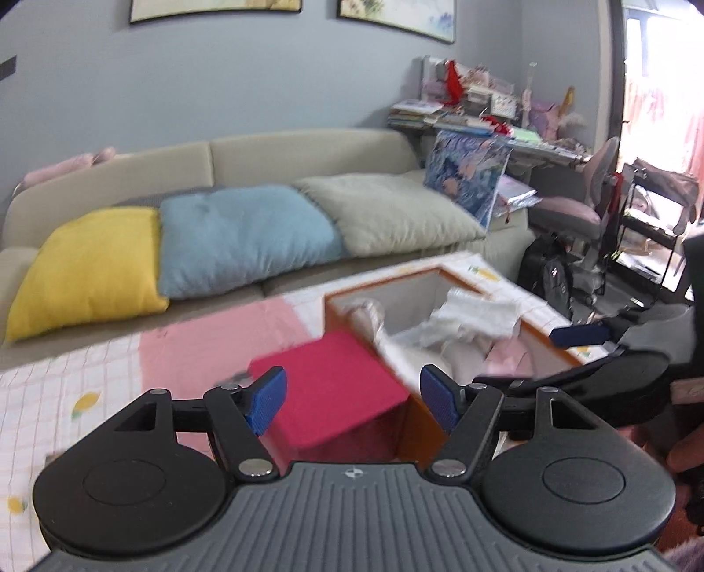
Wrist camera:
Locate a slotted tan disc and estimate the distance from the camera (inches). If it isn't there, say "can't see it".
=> can't see it
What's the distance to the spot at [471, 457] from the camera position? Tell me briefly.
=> Roughly 2.5 inches from the viewpoint.
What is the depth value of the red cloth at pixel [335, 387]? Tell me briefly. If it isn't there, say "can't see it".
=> The red cloth at pixel [335, 387] sits about 11.9 inches away.
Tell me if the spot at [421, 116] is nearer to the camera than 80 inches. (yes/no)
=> yes
